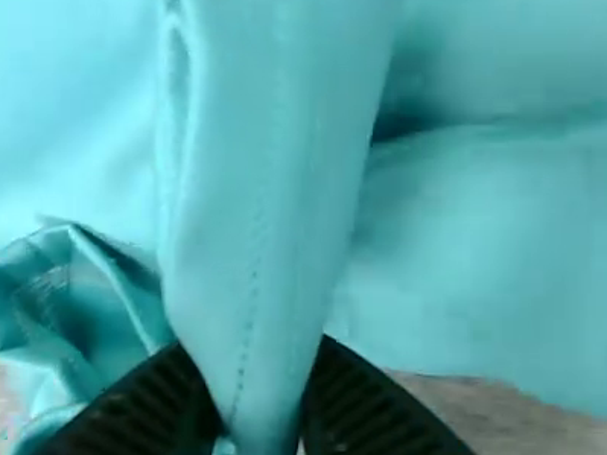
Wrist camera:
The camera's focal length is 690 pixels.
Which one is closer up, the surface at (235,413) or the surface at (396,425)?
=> the surface at (396,425)
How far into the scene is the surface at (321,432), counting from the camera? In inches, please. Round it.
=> 4 inches
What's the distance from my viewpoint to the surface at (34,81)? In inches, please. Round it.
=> 6 inches
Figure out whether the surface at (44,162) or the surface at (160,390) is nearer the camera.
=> the surface at (160,390)
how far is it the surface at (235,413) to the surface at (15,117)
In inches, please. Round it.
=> 4 inches
